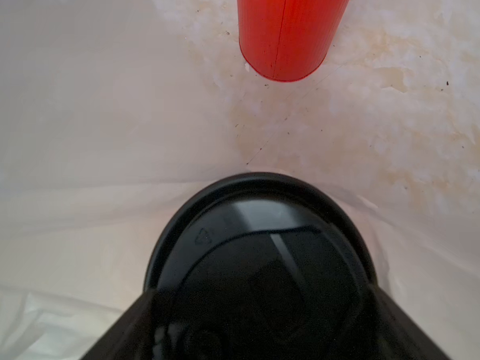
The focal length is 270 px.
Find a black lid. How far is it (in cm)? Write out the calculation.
Position in the image: (260, 270)
Opposite edges: (145, 286), (366, 286)
Span in pixels = 366 − 145 = 221 px
Real span ≈ 8.1 cm
Distance = focal length × real span ÷ span in pixels = 270 × 8.1 ÷ 221 = 9.9 cm
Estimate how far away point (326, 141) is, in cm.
29.8
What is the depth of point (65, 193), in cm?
27.5
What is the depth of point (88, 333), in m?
0.249
